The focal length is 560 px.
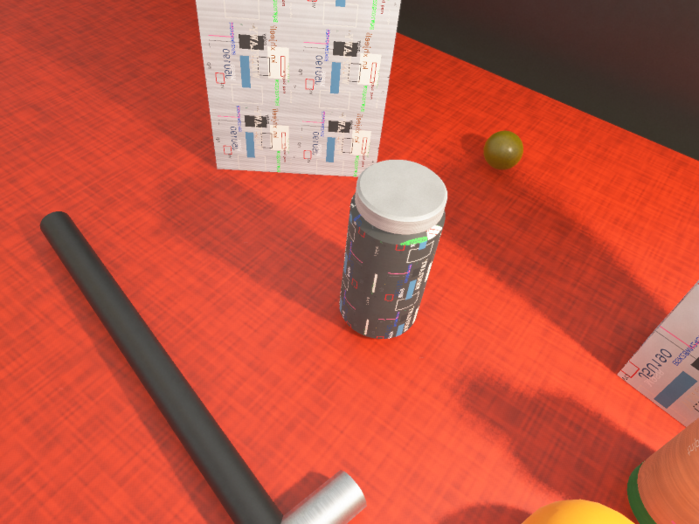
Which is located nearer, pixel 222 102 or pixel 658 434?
pixel 658 434

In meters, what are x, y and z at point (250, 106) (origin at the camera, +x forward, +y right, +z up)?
(0.495, -0.088, 0.139)

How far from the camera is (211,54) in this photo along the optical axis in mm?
458

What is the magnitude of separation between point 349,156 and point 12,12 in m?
0.516

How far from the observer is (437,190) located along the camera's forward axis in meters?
0.353

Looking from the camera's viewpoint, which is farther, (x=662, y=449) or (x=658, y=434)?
(x=658, y=434)

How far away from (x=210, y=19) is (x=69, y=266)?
222 millimetres

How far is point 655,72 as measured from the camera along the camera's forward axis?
66.3cm

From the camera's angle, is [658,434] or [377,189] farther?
[658,434]

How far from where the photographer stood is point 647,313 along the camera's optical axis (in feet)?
1.553

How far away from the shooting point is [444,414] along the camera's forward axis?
15.65 inches

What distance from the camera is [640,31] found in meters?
0.647

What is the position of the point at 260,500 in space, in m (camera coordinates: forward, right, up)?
(0.326, -0.052, -0.140)

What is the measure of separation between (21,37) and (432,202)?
23.94 inches

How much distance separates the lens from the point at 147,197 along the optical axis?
1.693 ft

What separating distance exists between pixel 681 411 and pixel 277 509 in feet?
0.966

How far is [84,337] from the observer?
0.415 m

